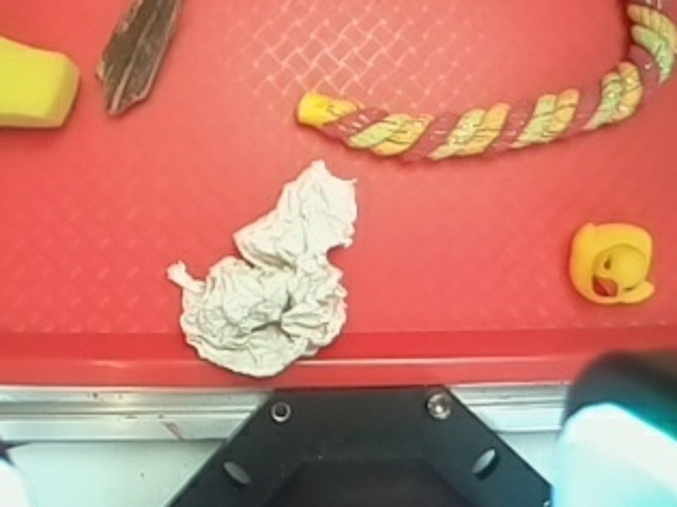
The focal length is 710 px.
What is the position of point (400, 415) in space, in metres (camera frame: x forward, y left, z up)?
(0.281, -0.024, -0.062)

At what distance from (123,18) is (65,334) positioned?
13.3 centimetres

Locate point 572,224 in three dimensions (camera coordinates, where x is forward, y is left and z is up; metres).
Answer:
(0.297, -0.097, 0.012)

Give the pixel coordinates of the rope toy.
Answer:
(551,108)

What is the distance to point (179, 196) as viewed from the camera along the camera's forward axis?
287 mm

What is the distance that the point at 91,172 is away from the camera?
28.5 centimetres

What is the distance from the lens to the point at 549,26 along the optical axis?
294 millimetres

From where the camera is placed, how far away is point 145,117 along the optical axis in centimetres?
28.6

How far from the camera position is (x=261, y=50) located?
0.287m

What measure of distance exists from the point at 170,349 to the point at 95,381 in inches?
1.24

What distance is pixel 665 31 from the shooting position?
0.284 m

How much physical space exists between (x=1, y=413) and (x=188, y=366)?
0.082 m

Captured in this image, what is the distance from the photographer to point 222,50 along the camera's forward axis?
28.6cm

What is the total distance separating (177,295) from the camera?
0.289 meters

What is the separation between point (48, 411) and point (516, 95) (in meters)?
0.232
